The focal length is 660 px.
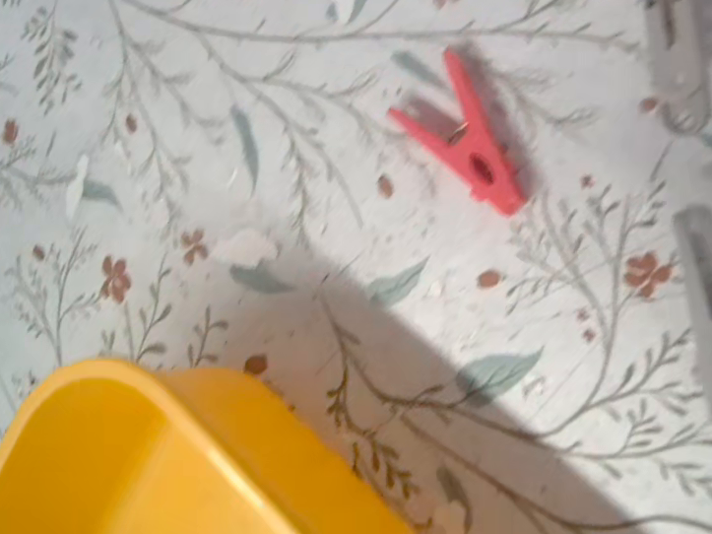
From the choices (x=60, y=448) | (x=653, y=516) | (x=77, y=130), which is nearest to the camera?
(x=653, y=516)

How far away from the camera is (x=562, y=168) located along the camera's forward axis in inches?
8.24

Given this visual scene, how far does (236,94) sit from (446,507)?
0.17m

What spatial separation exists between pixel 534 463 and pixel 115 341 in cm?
19.0

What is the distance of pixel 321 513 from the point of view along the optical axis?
0.647 feet

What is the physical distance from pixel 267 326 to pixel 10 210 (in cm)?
16.2

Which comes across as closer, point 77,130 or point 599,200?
point 599,200

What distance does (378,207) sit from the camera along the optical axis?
0.24m

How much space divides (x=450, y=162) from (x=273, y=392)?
0.10 meters

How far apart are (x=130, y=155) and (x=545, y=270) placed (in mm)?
191

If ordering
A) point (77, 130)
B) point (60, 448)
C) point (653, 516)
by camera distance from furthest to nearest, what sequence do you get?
point (77, 130), point (60, 448), point (653, 516)

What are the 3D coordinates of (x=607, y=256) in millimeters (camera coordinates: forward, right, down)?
(203, 80, -3)

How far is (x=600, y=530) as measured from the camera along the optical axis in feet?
0.67

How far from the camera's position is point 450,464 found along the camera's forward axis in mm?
228

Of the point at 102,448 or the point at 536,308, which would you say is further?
the point at 102,448

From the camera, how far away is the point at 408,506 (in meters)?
0.23

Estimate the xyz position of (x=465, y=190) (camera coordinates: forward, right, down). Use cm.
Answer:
(22.6, 3.9, -2.5)

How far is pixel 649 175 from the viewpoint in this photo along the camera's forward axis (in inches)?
7.73

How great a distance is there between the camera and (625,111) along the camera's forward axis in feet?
0.66

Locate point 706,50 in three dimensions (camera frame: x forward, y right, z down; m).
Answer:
(0.189, 0.106, -0.061)

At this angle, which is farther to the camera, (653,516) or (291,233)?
(291,233)

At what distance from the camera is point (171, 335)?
290 mm

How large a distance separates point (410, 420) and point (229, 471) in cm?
7.2
